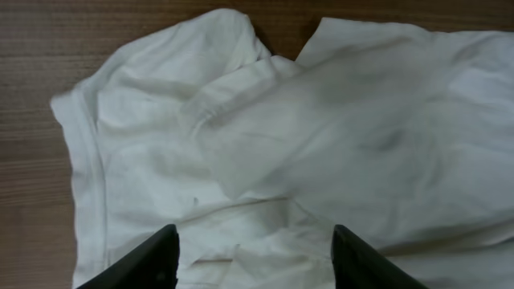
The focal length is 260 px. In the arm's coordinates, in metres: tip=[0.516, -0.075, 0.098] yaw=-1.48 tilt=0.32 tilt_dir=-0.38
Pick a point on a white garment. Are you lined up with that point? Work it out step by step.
White garment: pixel (354, 136)
Going straight down, the gripper lands at: (235, 164)
Error right in the image ~ 0.098 m
Error up in the image ~ 0.020 m
Image right, in the arm's axes = (cos(yaw), sin(yaw)) = (cos(-1.48), sin(-1.48)) = (0.091, -0.996)
Image up, in the arm's axes = (-sin(yaw), cos(yaw)) = (0.996, 0.091)
Move = error right * image right + error up * image up = 0.098 * (0.091, -0.996) + 0.020 * (0.996, 0.091) = (0.029, -0.096) m
Target = tip + move = (0.516, -0.075) + (0.029, -0.096) = (0.545, -0.171) m
Length of the move = sqrt(0.029**2 + (-0.096)**2) = 0.100 m
Lined up (within 0.02 m)? 0.100 >= 0.02, so no
